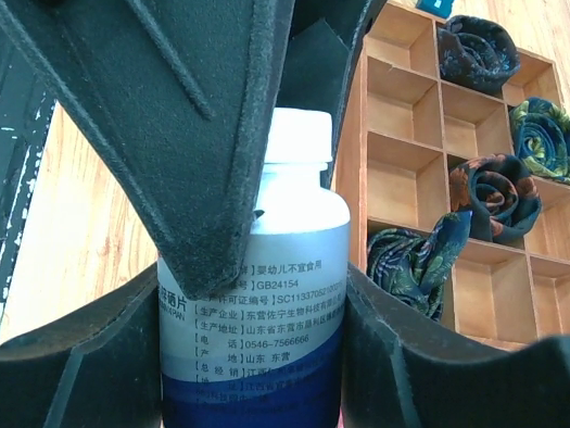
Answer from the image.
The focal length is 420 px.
Question: Would you say pixel 278,239 is behind pixel 404,192, depth-wise, from the camera's view? Reply YES or NO.
Answer: NO

Question: Which is farther away in this picture, pixel 224,80 or pixel 379,234?
Answer: pixel 379,234

Question: From the camera's point of view, which is nearer: pixel 241,294 or pixel 546,34?
Answer: pixel 241,294

Question: What's the z-distance of pixel 308,74 from the camera?
Answer: 129 mm

Question: What is the distance between pixel 546,34 and pixel 224,80, measured point to point?
Answer: 696 mm

Question: How much distance lies between pixel 241,294 and pixel 278,239, point to point?
Answer: 14 mm

